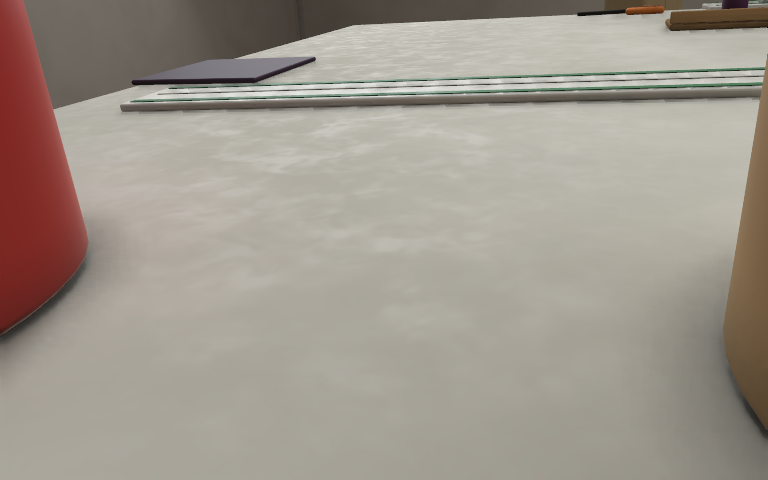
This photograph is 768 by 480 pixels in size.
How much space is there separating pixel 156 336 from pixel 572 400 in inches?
8.02

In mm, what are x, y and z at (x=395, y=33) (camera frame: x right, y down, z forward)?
(32, -571, 1748)

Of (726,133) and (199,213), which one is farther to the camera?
(726,133)

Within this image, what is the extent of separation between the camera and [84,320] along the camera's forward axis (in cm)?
34.3

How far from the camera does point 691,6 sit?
171.17 inches

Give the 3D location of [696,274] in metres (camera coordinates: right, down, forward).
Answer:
(0.169, 0.019, 0.343)

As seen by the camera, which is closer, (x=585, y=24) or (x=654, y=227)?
(x=654, y=227)

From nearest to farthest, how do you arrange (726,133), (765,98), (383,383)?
(765,98) < (383,383) < (726,133)

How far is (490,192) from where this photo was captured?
19.20 inches

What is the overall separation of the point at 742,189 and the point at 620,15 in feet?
4.94

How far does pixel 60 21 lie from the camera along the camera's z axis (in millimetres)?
2979

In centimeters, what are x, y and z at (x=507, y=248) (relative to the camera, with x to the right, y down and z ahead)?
(7.6, 0.5, 39.1)

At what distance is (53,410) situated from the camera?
27.0 centimetres

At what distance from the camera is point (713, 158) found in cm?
52.7

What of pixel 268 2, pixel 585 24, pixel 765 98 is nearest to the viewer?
pixel 765 98

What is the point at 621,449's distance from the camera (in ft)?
0.74

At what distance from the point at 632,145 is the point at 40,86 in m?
0.48

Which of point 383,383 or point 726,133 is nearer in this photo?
point 383,383

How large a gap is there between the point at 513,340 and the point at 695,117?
48.0cm

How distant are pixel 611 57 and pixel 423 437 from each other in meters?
0.99

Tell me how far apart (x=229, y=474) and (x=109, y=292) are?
0.19 m

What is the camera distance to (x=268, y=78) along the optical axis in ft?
3.70

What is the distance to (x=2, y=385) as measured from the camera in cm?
29.1
